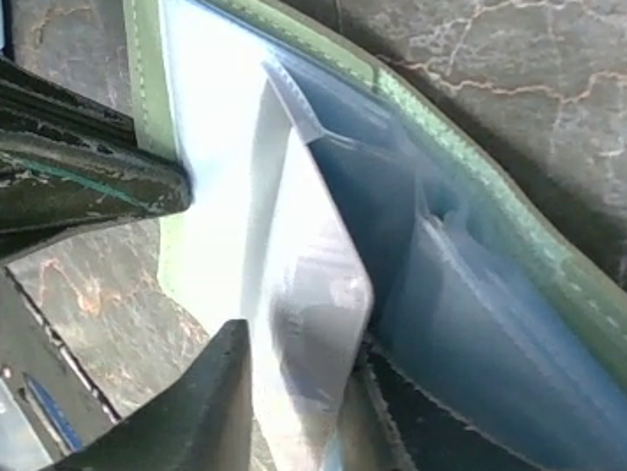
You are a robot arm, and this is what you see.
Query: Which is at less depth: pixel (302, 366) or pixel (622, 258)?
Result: pixel (622, 258)
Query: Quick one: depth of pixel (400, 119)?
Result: 119 mm
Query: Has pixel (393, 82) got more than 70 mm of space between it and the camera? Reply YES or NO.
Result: YES
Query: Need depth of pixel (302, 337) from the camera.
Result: 126 mm
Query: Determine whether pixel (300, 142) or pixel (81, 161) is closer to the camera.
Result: pixel (300, 142)
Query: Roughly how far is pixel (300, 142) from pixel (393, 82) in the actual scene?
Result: 17 mm
